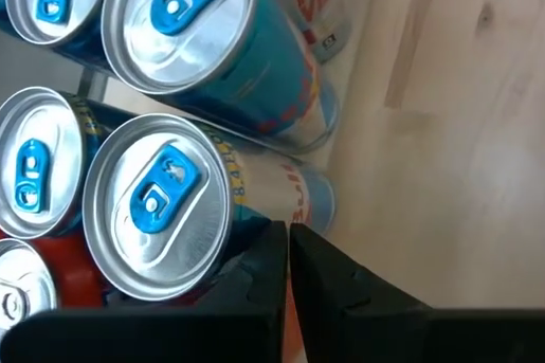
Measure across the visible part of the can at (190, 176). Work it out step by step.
Actual span ≈ 4.4 cm
Edges: (162, 115), (227, 257)
Span in pixels = √((227 − 162)² + (257 − 115)²) = 156 px
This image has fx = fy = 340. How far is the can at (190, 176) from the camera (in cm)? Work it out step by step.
Depth = focal length × actual span / span in pixels = 340 × 4.4 / 156 = 9.6 cm
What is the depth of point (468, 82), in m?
0.224
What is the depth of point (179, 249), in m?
0.091
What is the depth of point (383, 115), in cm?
24.5
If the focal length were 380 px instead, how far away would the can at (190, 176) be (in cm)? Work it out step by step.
Depth = focal length × actual span / span in pixels = 380 × 4.4 / 156 = 10.7 cm
